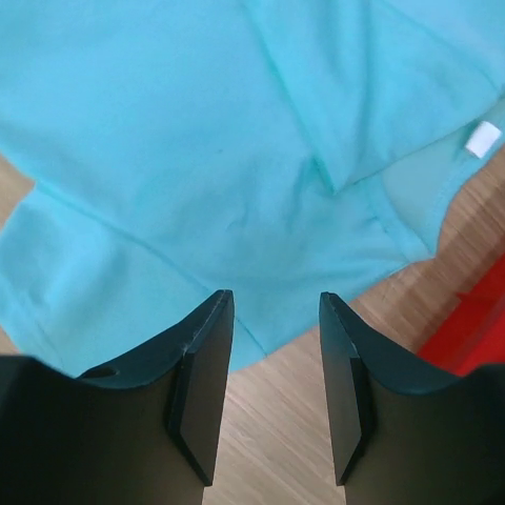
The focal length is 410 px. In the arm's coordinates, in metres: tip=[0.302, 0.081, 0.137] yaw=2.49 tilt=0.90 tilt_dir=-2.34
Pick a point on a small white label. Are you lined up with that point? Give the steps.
Small white label: at (486, 134)
Going straight down, the gripper lands at: (247, 282)
Offset right in the picture: about 0.166 m
Offset up in the picture: about 0.105 m
Picture right, in the arm's axes = (cos(yaw), sin(yaw)) = (cos(2.49), sin(2.49)) = (-0.795, 0.606)
Picture up, in the arm's axes = (-sin(yaw), cos(yaw)) = (-0.606, -0.795)
Move = offset right * picture right + offset up * picture up = 0.166 * (-0.795, 0.606) + 0.105 * (-0.606, -0.795) = (-0.196, 0.017) m
Target = tip + move = (0.302, 0.081) + (-0.196, 0.017) = (0.106, 0.098) m
Length of the move = sqrt((-0.196)^2 + 0.017^2) = 0.197 m
Lined up (within 0.02 m)? 0.197 >= 0.02, so no
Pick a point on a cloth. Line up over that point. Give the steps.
Cloth: at (264, 149)
Going straight down, the gripper lands at: (247, 282)
Offset right in the picture: about 0.011 m
Offset up in the picture: about 0.090 m
Picture right, in the arm's axes = (cos(yaw), sin(yaw)) = (cos(2.49), sin(2.49)) = (-0.795, 0.606)
Picture up, in the arm's axes = (-sin(yaw), cos(yaw)) = (-0.606, -0.795)
Move = offset right * picture right + offset up * picture up = 0.011 * (-0.795, 0.606) + 0.090 * (-0.606, -0.795) = (-0.063, -0.065) m
Target = tip + move = (0.302, 0.081) + (-0.063, -0.065) = (0.239, 0.016) m
Length of the move = sqrt((-0.063)^2 + (-0.065)^2) = 0.091 m
Lined up already (within 0.02 m)? 0.091 >= 0.02, so no
